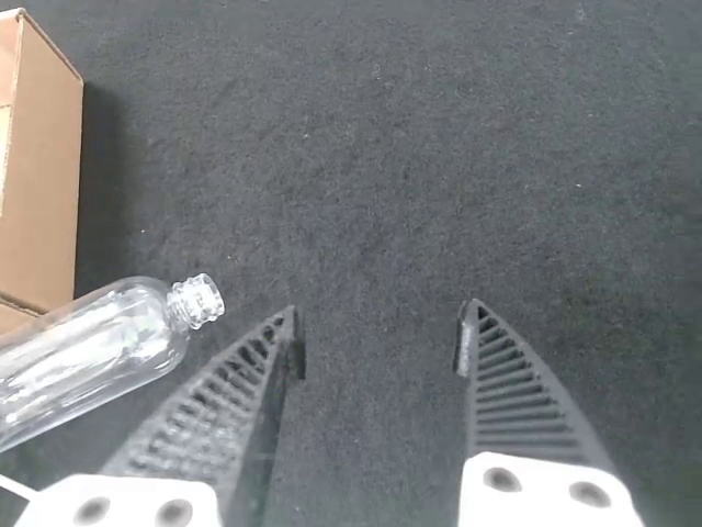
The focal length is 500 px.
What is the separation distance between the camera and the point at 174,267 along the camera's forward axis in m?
0.24

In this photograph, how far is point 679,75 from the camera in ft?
0.75

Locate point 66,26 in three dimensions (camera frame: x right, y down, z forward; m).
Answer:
(-0.182, -0.151, 0.327)

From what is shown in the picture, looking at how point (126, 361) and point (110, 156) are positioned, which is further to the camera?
point (110, 156)

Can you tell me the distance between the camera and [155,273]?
0.24 m

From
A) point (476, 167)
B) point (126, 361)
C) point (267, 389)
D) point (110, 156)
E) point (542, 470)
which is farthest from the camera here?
point (110, 156)

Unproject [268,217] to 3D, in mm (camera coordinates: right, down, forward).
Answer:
(-36, -19, 238)

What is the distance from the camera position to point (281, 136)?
0.841ft

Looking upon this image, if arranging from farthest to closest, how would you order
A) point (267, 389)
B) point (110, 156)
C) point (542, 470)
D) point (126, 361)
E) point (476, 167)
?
point (110, 156)
point (476, 167)
point (126, 361)
point (267, 389)
point (542, 470)

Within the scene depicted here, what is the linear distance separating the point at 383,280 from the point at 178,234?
104 millimetres

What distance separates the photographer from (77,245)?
0.25 m

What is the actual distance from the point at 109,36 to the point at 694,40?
326 mm

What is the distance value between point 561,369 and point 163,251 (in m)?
0.18

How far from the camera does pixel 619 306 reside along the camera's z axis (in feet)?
0.64

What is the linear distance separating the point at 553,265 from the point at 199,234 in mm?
161

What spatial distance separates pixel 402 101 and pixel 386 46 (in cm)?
3.9

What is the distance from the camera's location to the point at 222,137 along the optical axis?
10.35 inches

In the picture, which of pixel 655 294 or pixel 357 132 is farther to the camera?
pixel 357 132

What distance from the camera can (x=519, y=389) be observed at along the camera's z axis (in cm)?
10.0

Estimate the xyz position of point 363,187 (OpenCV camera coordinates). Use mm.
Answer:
(9, -33, 235)

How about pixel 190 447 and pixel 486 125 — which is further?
pixel 486 125

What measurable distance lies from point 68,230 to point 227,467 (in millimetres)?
209

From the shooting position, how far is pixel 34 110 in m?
0.24
